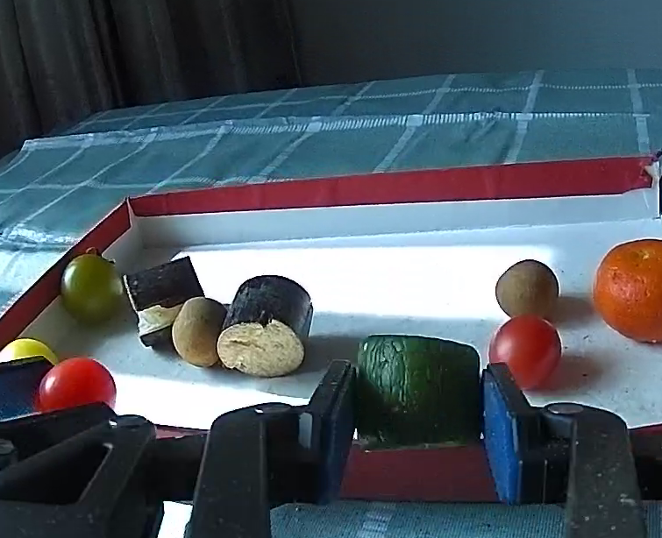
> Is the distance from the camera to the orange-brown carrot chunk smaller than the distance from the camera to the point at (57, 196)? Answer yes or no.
not in the image
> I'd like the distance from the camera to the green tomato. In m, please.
0.320 meters
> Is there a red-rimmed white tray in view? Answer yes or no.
yes
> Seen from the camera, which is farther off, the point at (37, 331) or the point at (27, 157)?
the point at (27, 157)
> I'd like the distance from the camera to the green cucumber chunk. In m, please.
0.130 meters
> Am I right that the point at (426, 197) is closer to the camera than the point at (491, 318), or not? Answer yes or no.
no
